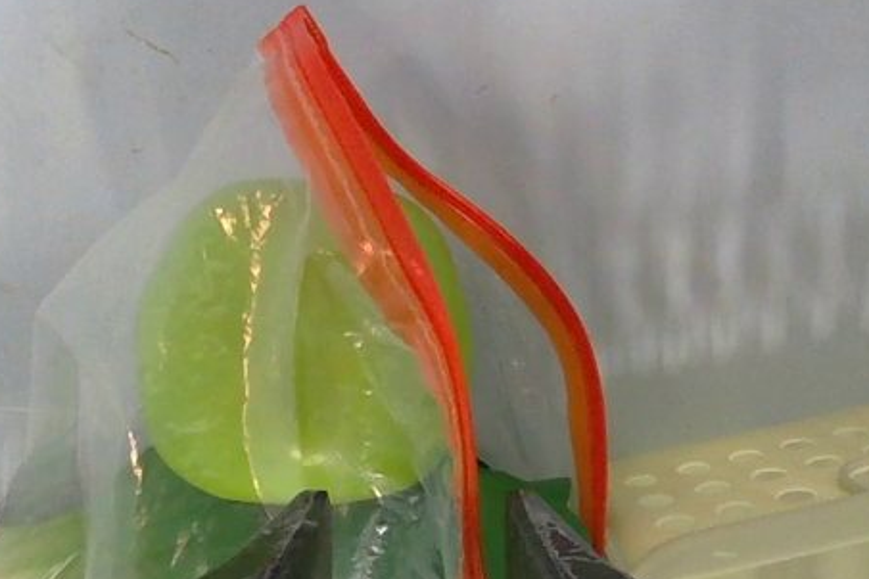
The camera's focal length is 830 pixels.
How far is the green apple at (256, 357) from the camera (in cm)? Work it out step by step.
Physical size ≈ 6.8 cm
Endpoints: (175, 230), (349, 501)
Size in the image = sqrt((349 - 175)^2 + (501 - 230)^2) = 322 px
Depth = focal length * physical size / size in the image = 830 * 6.8 / 322 = 17.5 cm
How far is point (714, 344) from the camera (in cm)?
24.1
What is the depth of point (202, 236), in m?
0.171
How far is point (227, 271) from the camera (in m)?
0.169
